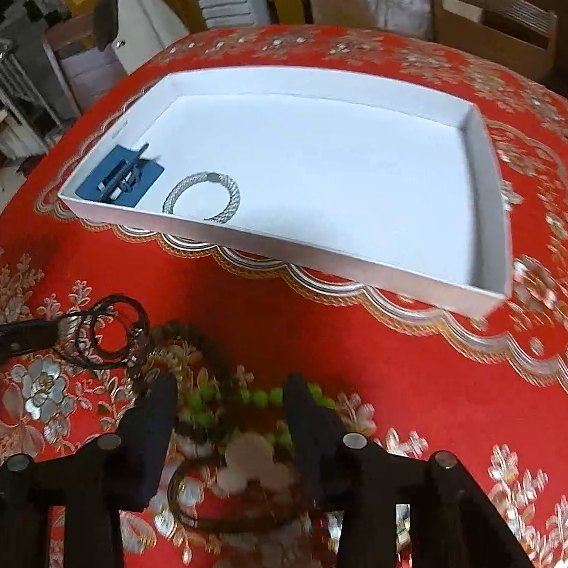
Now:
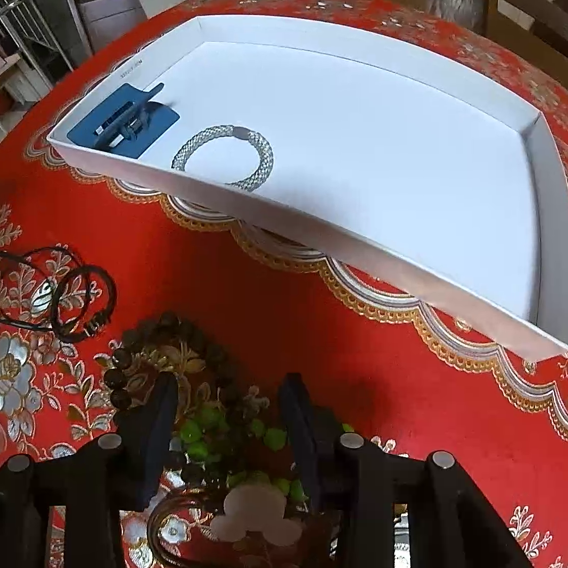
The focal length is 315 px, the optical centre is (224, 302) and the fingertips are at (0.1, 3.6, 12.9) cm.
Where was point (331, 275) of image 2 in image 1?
[290, 277]
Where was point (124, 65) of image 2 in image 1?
[113, 127]
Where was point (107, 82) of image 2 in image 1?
[102, 143]
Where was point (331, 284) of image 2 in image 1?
[292, 283]
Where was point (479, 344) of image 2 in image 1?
[423, 311]
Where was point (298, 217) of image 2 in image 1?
[262, 237]
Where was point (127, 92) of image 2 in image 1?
[120, 152]
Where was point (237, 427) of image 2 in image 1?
[230, 395]
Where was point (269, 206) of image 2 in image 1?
[239, 232]
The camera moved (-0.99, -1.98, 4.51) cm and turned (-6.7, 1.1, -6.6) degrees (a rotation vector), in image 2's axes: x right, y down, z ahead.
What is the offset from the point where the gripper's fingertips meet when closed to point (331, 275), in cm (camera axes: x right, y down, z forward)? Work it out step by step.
In image 1: (290, 277)
Lens distortion: small
With the camera's turn undone = (290, 277) rotated by (6.7, -1.1, 6.6) degrees = (289, 247)
Parallax in x = 289 − 331 = -42 px
Pixels from centre = 289 − 224 = 65 px
Depth = (focal length × move right − pixels from centre × move ahead) ÷ parallax = (315 × (-0.99) − 65 × 4.51) ÷ (-42) = (-311.85 − 293.15) ÷ (-42) = -605 ÷ (-42) = 14.4 cm
Right of the camera ≈ 5.1 cm
Down from the camera ≈ -1.3 cm
From the fingertips = (right, down, depth) − fingertips = (5.1, -1.3, 14.4) − (0.1, 3.6, 12.9) = (5.0, -4.9, 1.5) cm
Would the fingertips close on that exact spot? no
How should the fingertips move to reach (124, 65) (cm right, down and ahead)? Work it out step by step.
In image 1: (113, 127)
Lens distortion: too large to triangulate
Depth by eye ≈ 20.0 cm
Right of the camera ≈ -8.4 cm
Down from the camera ≈ -19.9 cm
From the fingertips = (right, down, depth) − fingertips = (-8.4, -19.9, 20.0) − (0.1, 3.6, 12.9) = (-8.5, -23.5, 7.1) cm
Would the fingertips close on that exact spot? no
